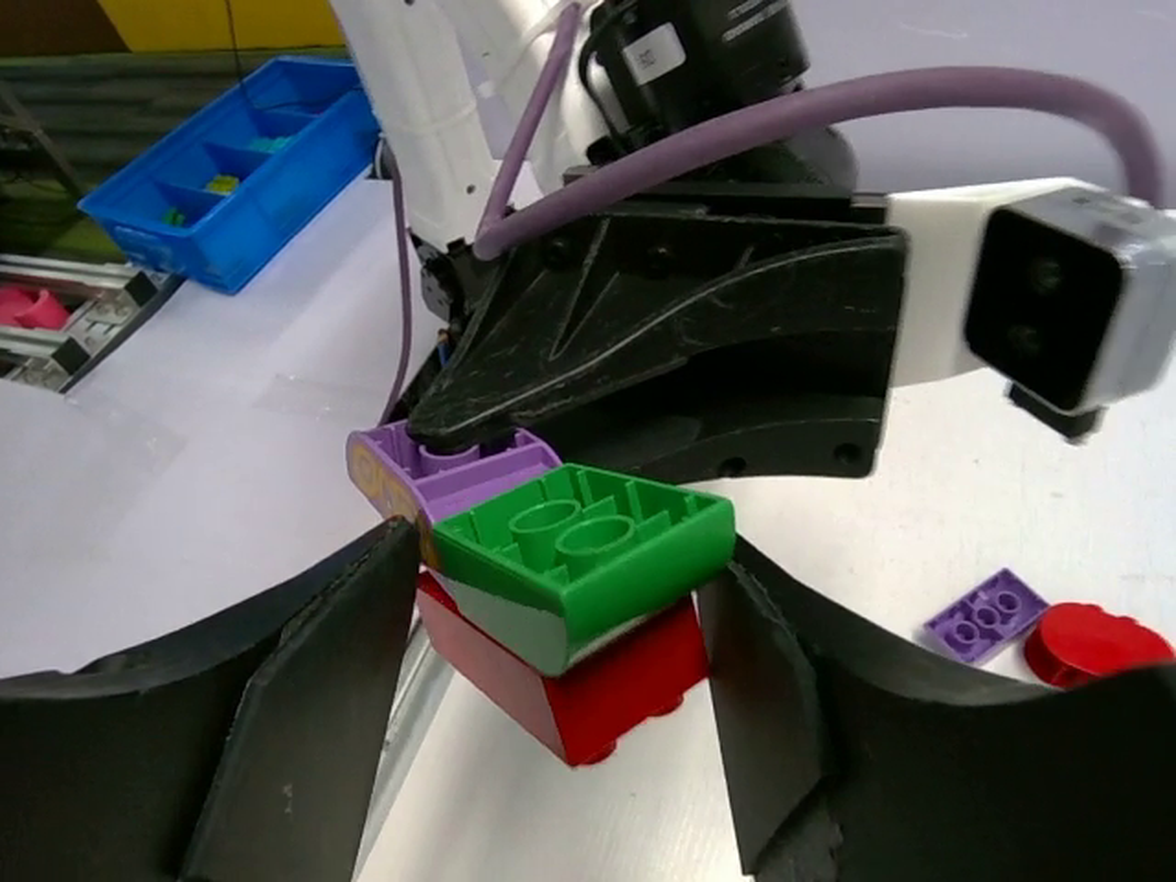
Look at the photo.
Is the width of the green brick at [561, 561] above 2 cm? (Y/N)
Y.

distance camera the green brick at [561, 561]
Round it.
Around 0.11 m.

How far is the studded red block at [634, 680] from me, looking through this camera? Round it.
Around 0.13 m.

